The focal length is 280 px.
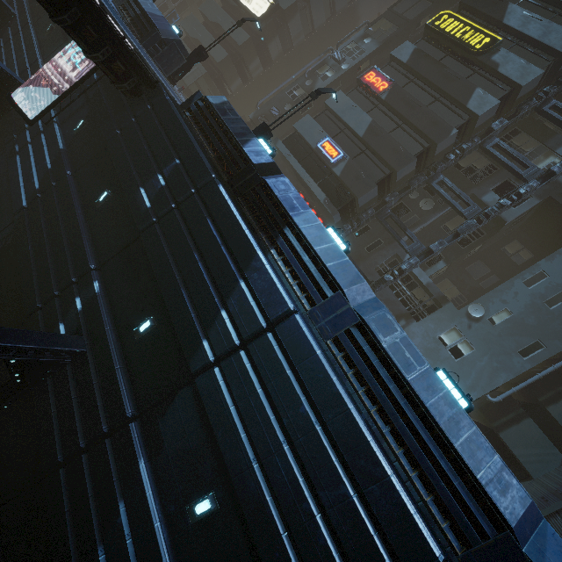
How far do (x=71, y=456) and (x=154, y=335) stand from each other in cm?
445

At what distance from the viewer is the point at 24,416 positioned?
33.2 feet

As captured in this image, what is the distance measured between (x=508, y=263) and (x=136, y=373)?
25.8 metres

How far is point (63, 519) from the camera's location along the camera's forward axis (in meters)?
8.20

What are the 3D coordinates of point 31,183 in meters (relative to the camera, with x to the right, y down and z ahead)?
(-12.59, -4.89, 14.16)

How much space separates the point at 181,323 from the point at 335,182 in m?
15.8

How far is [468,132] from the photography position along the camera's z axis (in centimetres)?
1941

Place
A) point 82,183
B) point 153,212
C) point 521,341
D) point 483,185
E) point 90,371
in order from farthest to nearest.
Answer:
point 483,185 > point 521,341 > point 82,183 > point 153,212 > point 90,371

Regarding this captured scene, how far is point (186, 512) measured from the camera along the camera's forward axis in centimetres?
738

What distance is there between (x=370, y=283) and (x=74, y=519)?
1662cm

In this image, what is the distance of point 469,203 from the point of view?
57.8 feet

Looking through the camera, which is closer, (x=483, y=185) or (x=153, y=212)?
(x=153, y=212)

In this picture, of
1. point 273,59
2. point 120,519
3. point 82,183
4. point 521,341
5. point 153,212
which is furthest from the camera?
point 273,59

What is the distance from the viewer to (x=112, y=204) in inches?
473

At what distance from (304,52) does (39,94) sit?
30.4m

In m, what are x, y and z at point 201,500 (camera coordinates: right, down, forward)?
(-2.04, 5.61, 7.20)

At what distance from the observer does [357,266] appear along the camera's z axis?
61.1 ft

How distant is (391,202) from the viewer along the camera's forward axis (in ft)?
62.4

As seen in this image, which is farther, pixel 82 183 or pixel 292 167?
pixel 292 167

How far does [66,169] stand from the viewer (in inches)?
534

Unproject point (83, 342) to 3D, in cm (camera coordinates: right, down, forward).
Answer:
(-690, 217, 983)

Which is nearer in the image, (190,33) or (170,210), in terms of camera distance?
(170,210)

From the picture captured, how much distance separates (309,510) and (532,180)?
20.7 metres
